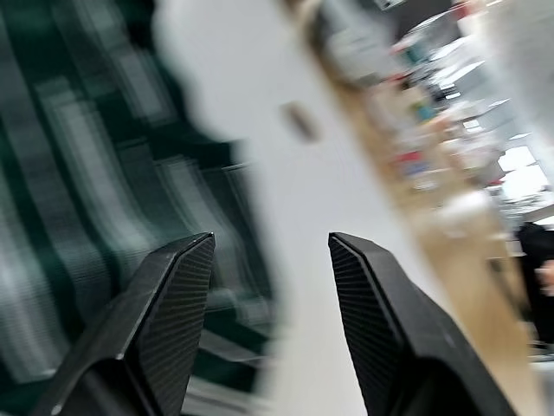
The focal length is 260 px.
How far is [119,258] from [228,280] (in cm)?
5.0

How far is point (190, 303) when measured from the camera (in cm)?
7.8

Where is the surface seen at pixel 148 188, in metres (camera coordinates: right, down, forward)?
(-0.060, -0.016, 0.123)

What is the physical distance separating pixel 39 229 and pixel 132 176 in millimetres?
42

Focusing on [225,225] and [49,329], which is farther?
[225,225]

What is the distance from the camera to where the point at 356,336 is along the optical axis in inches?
2.97

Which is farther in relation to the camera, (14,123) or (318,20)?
(318,20)

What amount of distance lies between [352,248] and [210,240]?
2.08 inches

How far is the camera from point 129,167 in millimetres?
121

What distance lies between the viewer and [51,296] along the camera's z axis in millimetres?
83

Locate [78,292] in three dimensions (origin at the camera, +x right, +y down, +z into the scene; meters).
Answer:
(-0.067, 0.023, 0.089)

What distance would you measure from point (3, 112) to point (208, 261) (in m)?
0.094

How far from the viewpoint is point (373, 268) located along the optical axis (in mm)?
68

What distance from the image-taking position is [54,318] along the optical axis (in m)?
0.082

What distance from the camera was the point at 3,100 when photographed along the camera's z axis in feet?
0.316

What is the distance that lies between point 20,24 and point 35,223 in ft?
0.317

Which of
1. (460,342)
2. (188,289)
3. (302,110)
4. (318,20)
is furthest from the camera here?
(318,20)

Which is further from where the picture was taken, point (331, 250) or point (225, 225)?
point (225, 225)

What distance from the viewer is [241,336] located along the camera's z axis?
124 mm

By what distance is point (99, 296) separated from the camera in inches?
3.63

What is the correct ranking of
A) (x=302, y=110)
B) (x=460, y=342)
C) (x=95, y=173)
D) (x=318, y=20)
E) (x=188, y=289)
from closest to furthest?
(x=460, y=342), (x=188, y=289), (x=95, y=173), (x=302, y=110), (x=318, y=20)

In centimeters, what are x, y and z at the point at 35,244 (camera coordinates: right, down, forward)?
(-7.9, 0.7, 8.6)

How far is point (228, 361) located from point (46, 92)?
13.8 cm
